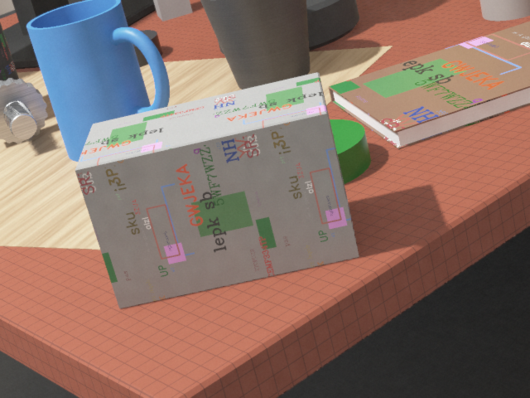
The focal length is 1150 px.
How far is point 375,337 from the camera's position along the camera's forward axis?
2064 millimetres

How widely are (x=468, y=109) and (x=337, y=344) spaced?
0.709 ft

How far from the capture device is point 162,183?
557 mm

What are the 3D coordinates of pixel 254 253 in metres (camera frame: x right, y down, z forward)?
(-0.005, 0.027, 0.573)

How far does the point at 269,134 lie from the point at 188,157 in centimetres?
4.1

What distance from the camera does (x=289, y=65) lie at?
85.6 centimetres

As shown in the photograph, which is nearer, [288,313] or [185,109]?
[288,313]

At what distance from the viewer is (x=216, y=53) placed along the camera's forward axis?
991 millimetres

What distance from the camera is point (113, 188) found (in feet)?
1.831

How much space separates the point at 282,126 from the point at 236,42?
0.312 metres

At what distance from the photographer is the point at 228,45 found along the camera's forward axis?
85.4 centimetres

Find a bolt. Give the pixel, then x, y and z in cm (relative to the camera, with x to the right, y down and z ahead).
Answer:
(21, 110), at (-18.0, -6.5, 84.5)

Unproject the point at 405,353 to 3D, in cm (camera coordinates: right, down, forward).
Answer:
(24.4, 26.8, 199.4)

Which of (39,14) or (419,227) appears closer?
(419,227)

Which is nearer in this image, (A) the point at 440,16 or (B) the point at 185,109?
(B) the point at 185,109

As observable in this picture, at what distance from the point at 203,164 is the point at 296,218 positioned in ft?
0.176

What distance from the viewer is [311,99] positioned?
567 millimetres

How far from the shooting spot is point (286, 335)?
525 mm
